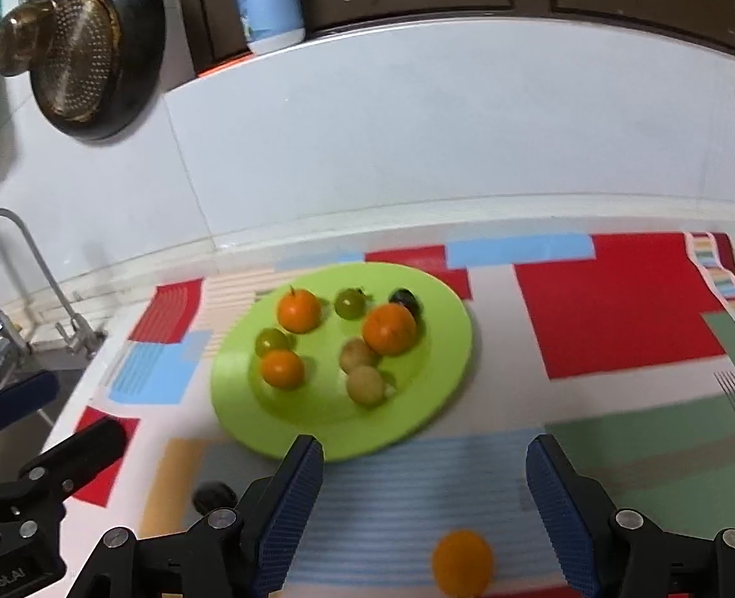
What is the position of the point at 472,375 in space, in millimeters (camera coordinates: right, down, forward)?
(77, 56, 277)

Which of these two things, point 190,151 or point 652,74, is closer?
point 652,74

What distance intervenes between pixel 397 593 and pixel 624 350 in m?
0.243

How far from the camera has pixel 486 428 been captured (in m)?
0.237

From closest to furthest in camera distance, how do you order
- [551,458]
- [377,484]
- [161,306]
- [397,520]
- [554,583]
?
[551,458] < [554,583] < [397,520] < [377,484] < [161,306]

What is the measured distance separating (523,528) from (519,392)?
101 mm

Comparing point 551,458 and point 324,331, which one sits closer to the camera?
point 551,458

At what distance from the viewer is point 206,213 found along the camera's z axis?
42.7 centimetres

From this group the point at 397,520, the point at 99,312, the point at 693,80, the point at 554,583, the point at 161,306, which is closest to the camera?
the point at 554,583

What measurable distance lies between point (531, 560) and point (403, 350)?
0.182 m

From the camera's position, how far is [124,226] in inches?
17.52

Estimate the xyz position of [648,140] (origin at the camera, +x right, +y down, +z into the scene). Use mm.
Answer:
(281, -174, 304)

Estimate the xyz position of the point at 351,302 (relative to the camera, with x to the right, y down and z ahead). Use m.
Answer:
(-0.014, 0.003, 0.339)

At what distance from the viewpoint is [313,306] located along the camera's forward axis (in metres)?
0.338

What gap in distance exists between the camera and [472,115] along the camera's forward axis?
0.330m

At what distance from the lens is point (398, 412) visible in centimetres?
24.7

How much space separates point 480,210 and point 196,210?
320mm

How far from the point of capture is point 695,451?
175mm

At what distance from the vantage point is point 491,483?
0.674 feet

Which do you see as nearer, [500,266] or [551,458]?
[551,458]

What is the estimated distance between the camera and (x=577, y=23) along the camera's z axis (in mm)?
258

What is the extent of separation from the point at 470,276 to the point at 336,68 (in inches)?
9.42

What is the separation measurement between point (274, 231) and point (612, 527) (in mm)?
423
